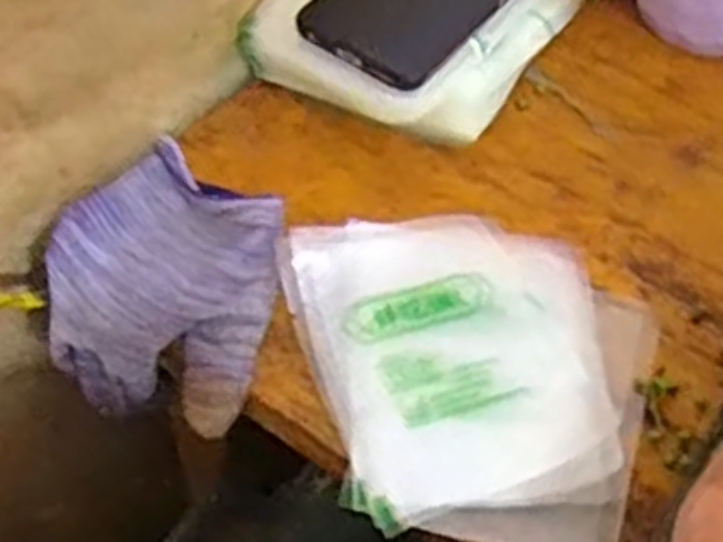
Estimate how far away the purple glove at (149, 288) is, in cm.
51.4
